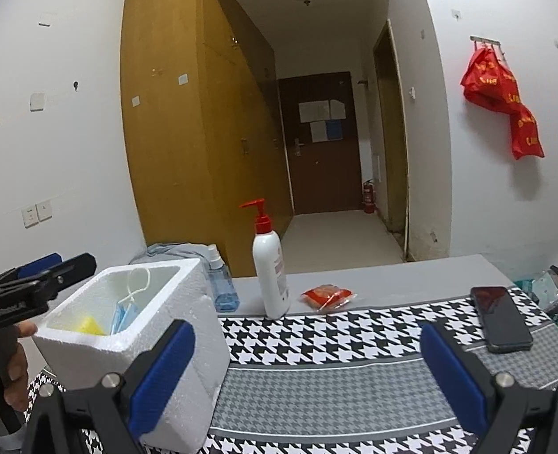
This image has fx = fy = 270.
i need the depth for the phone at (501, 319)
Reply in plain English.
Answer: The phone at (501, 319) sits 0.29 m from the camera.
Answer this for the image: the spot at pixel (437, 241) closer to the camera than the pump bottle at (269, 270)?
Answer: no
Would the spot at pixel (414, 45) be more than 2 m from the camera in this shot?
Answer: no
The spot at pixel (137, 349) vs the spot at pixel (382, 93): is the first one nearer the camera?
Answer: yes
how much further back is the spot at pixel (135, 50) compared to the spot at pixel (135, 282)
Reply in plain English.
Answer: The spot at pixel (135, 50) is more remote from the camera than the spot at pixel (135, 282) by 0.97 m.
Guess how far the spot at pixel (368, 164) is from the lens. Reply in plain English.
Answer: The depth of the spot at pixel (368, 164) is 3.66 m.
